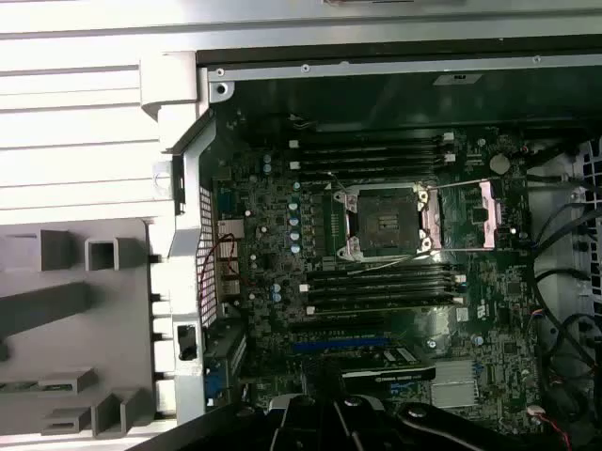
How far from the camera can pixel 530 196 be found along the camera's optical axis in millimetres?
382

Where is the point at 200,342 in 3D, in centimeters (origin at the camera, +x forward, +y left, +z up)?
(21.0, 5.5, -6.4)

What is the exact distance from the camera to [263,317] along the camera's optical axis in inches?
14.14

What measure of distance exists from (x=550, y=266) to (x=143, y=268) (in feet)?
1.36

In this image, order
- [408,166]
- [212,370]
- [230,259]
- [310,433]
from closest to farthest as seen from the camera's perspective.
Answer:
[310,433]
[212,370]
[230,259]
[408,166]

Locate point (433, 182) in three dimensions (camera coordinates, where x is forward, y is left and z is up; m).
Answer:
(0.365, -0.131, 0.046)

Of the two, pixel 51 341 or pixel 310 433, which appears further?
pixel 51 341

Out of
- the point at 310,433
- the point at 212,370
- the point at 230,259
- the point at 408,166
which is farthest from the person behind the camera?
the point at 408,166

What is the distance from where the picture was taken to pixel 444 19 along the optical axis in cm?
39.6

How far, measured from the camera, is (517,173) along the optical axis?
0.37m

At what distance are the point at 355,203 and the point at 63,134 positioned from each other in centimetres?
30.6

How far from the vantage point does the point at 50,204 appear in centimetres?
37.9

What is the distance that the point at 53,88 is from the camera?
1.256 ft

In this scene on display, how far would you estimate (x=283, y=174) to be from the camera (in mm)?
362

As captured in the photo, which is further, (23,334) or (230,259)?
(23,334)

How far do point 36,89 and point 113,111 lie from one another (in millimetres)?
84

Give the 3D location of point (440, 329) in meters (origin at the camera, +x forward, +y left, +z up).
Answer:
(0.363, -0.138, -0.098)

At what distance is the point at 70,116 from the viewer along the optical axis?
38.2cm

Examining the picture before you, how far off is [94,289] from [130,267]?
0.153 ft

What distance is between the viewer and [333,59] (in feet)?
0.71

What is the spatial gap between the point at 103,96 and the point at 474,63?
1.148 ft

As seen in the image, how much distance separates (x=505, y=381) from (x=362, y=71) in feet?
1.07

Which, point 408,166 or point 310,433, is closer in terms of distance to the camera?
point 310,433
